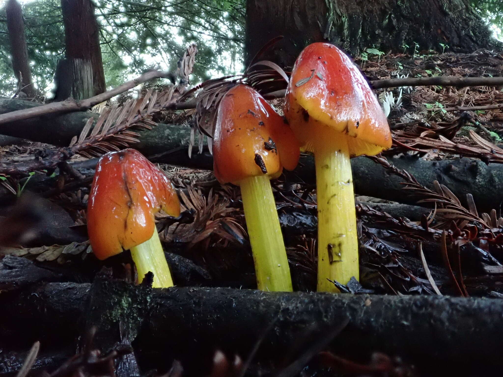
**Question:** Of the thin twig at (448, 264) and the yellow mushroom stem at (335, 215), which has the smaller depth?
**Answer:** thin twig

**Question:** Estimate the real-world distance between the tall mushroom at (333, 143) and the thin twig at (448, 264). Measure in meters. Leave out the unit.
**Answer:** 0.057

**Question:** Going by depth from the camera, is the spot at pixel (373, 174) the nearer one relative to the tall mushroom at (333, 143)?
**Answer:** no

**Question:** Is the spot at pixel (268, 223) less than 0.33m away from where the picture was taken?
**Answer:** yes

